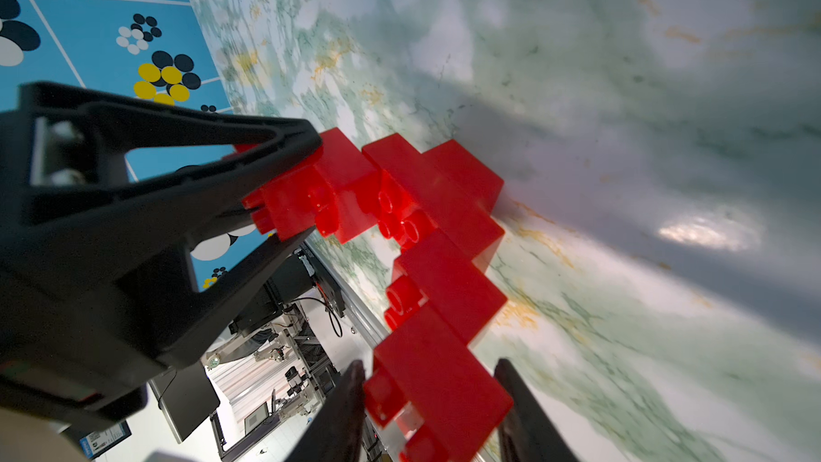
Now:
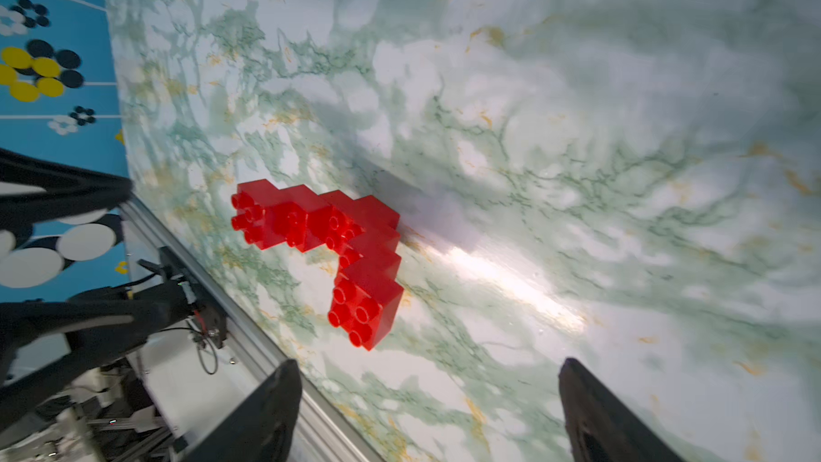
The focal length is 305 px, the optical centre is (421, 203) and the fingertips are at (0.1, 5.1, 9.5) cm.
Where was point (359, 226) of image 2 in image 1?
[426, 214]
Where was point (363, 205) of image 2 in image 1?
[437, 164]
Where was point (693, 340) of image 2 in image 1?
out of view
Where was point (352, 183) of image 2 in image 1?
[420, 137]
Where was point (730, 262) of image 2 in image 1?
out of view
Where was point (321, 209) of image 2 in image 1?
[366, 177]
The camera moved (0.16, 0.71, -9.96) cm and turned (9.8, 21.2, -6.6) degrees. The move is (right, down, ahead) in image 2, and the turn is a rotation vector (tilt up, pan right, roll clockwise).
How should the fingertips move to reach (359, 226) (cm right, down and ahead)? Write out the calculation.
Same point in image 1: (426, 214)
Lens distortion: small
Corrected for the turn = (426, 214) rotated by (-9.8, -21.2, 6.6) degrees = (302, 264)
Shift in x = 302 - 359 = -57 px
Pixels from centre = 302 - 421 = -119 px
Depth = (focal length * move right - pixels from centre * move ahead) / shift = (305 * 0.16 - (-119) * (-9.96)) / (-57) = (48.8 - 1185.24) / (-57) = -1136.44 / (-57) = 19.9 cm
Right of the camera = (x - centre x) * depth / focal length = (359 - 421) * 19.9 / 305 = -4.0 cm
Down from the camera = (y - centre y) * depth / focal length = (226 - 203) * 19.9 / 305 = 1.5 cm
From the fingertips = (right, down, depth) - fingertips = (-4.0, 1.5, 19.9) - (0.1, 5.1, 9.5) = (-4.1, -3.6, 10.4) cm
Is that point where the fingertips would close? no
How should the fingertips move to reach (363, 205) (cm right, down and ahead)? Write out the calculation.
Same point in image 1: (437, 164)
Lens distortion: small
Corrected for the turn = (437, 164) rotated by (-9.8, -21.2, 6.6) degrees = (323, 212)
Shift in x = 323 - 363 = -40 px
Pixels from centre = 323 - 421 = -98 px
Depth = (focal length * move right - pixels from centre * move ahead) / shift = (305 * 0.16 - (-98) * (-9.96)) / (-40) = (48.8 - 976.08) / (-40) = -927.28 / (-40) = 23.2 cm
Right of the camera = (x - centre x) * depth / focal length = (363 - 421) * 23.2 / 305 = -4.4 cm
Down from the camera = (y - centre y) * depth / focal length = (205 - 203) * 23.2 / 305 = 0.2 cm
From the fingertips = (right, down, depth) - fingertips = (-4.4, 0.2, 23.2) - (0.1, 5.1, 9.5) = (-4.5, -4.9, 13.7) cm
Is that point where the fingertips would close? no
